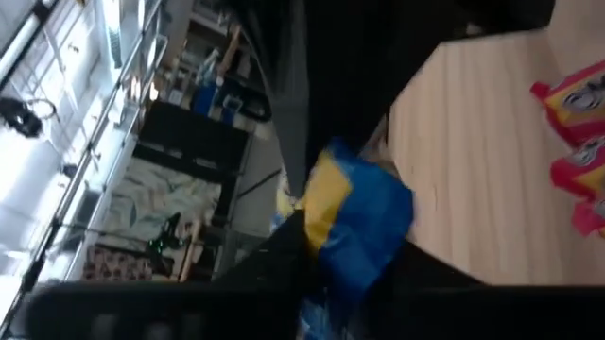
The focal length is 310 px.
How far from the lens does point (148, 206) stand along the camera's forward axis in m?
4.00

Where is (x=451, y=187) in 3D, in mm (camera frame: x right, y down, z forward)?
(199, 19, 415)

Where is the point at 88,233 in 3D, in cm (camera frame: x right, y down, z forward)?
(-291.7, 81.6, 407.7)

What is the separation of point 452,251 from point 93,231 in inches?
189.23

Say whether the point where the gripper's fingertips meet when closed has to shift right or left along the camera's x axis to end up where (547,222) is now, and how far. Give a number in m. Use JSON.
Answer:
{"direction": "right", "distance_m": 0.229}

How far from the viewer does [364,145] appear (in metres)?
0.11

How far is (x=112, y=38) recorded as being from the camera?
4298 millimetres

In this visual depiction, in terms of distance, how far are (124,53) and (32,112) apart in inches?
57.70

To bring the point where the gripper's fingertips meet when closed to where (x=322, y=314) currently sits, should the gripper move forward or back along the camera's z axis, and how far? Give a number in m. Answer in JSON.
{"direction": "back", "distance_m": 0.028}

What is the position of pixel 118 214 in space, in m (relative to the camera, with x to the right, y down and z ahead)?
(-2.434, 0.545, 3.965)

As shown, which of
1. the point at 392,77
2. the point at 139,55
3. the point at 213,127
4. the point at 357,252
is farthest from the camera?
the point at 139,55

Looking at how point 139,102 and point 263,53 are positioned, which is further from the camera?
point 139,102

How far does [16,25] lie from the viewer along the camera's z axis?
3089 millimetres

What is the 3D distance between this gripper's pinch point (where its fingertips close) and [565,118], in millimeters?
224

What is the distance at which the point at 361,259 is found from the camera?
7.2cm

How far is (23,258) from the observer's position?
3.87 m

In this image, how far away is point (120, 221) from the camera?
395.8 cm

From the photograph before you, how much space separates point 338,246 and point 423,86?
0.53 metres

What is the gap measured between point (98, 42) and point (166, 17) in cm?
100.9

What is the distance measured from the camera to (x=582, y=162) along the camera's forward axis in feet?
0.66

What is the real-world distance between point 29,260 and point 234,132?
3.10 m

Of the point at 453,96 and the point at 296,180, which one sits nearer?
the point at 296,180

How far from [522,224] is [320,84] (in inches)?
12.99

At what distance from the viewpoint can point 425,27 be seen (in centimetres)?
9.5

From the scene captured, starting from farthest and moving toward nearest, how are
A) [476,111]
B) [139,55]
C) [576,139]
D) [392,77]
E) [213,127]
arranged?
[139,55]
[213,127]
[476,111]
[576,139]
[392,77]

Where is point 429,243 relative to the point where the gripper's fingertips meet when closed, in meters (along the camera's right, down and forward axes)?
(0.160, 0.077, 0.307)

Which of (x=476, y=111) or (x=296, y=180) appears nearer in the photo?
(x=296, y=180)
